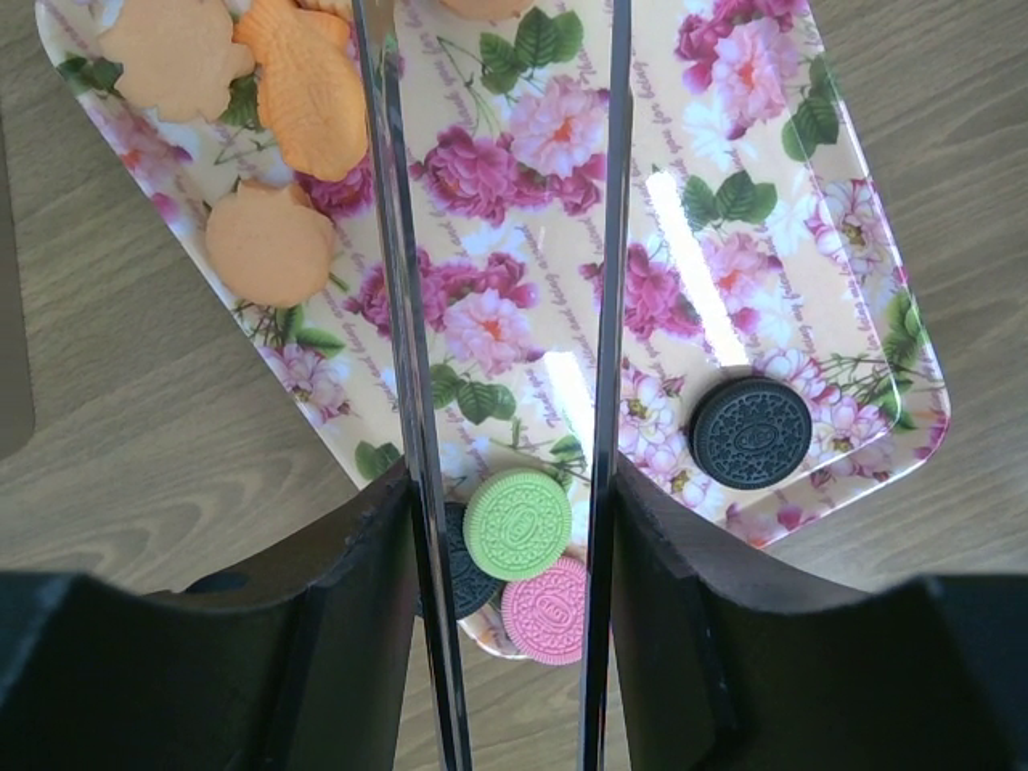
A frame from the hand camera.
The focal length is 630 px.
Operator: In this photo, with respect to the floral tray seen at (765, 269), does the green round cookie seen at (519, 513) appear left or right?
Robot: left
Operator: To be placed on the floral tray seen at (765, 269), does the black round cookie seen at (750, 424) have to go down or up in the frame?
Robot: up
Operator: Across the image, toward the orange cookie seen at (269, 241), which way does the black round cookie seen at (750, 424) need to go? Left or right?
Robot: left
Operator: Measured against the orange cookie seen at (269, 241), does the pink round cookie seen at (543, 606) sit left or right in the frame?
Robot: right
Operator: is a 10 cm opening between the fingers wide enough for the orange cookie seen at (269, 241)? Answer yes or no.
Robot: yes
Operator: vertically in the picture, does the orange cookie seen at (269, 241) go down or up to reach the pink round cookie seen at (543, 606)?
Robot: down
